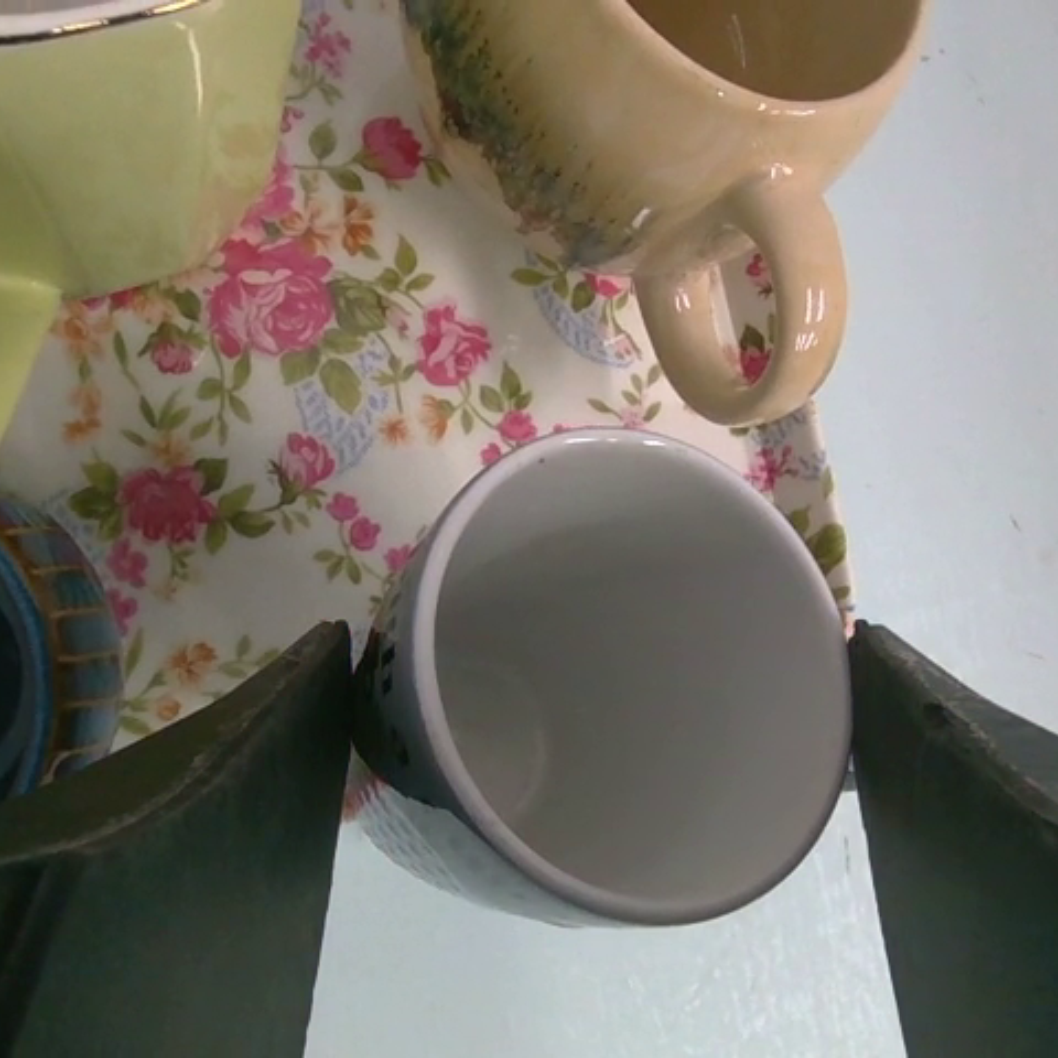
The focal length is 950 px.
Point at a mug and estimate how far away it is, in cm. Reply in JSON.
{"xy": [607, 715], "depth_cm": 17.1}
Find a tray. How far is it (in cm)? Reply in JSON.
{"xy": [270, 402], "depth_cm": 20.9}
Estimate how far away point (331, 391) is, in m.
0.214
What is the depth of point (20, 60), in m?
0.100
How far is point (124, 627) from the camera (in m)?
0.193
